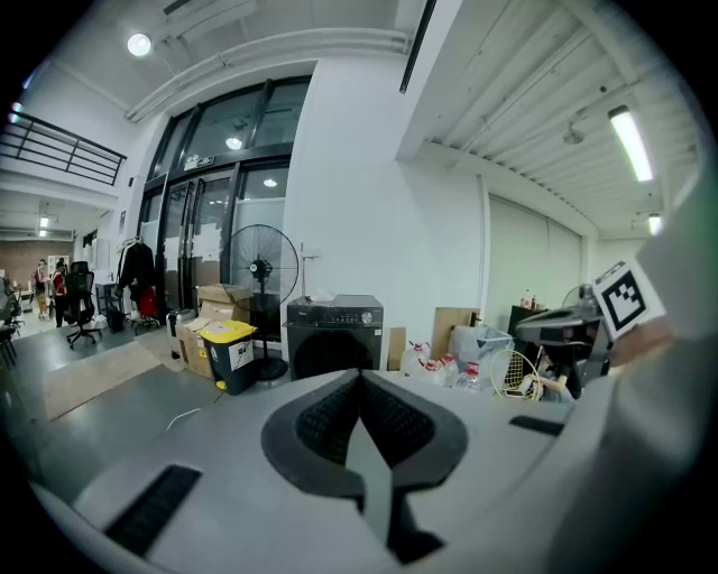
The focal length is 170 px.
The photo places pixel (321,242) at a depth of 1.70 m.
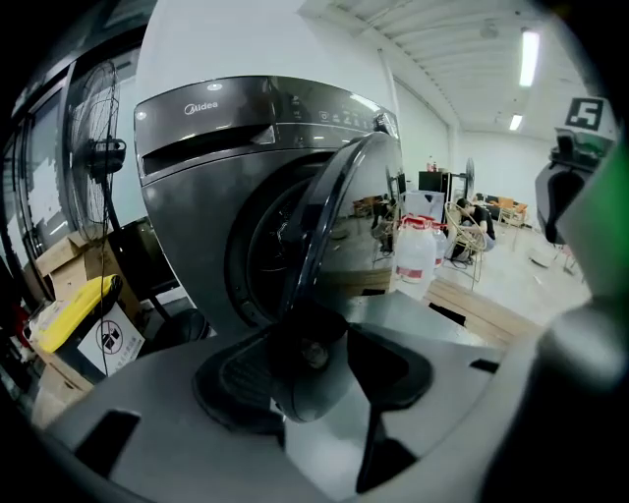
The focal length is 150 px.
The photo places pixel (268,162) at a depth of 0.19 m.
